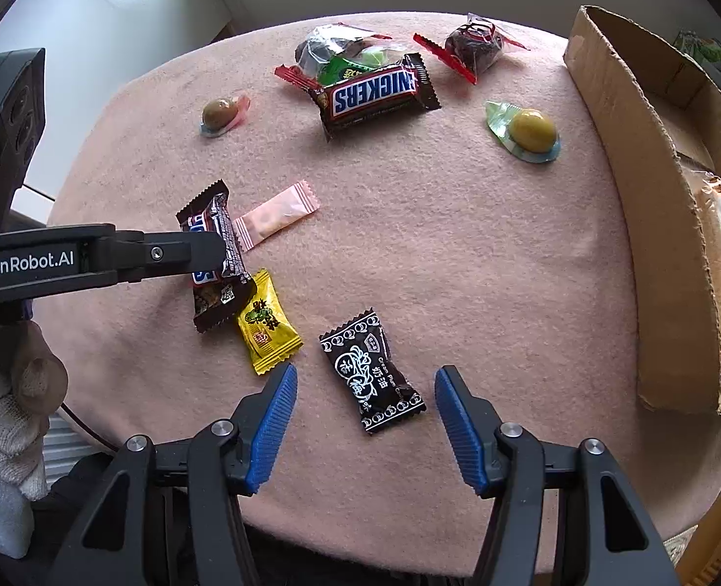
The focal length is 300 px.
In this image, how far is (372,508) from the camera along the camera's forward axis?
122 millimetres

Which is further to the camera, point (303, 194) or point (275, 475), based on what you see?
point (303, 194)

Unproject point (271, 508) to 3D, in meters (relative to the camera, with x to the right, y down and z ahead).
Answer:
(-0.049, 0.118, 0.130)

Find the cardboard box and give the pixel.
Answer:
[656,227]

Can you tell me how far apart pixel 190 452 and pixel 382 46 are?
0.251 metres

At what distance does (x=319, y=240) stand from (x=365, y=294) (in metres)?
0.038

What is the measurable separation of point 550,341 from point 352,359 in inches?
3.70

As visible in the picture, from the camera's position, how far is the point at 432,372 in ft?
0.428

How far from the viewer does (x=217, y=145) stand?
0.187m

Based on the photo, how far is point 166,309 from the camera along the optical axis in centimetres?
16.5

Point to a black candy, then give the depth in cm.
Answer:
(371, 370), 12.7 cm

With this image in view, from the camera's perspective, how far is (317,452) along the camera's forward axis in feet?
0.435

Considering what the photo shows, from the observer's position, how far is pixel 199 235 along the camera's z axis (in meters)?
0.125

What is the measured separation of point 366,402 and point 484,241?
0.310 feet

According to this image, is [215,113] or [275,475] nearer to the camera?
[275,475]

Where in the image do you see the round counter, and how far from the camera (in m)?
(492,285), 0.133 m

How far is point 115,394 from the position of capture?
163mm

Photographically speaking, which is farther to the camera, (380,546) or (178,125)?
(178,125)

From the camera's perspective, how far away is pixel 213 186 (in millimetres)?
154

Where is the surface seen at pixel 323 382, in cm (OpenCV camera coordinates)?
(-1.8, 4.2, 13.9)
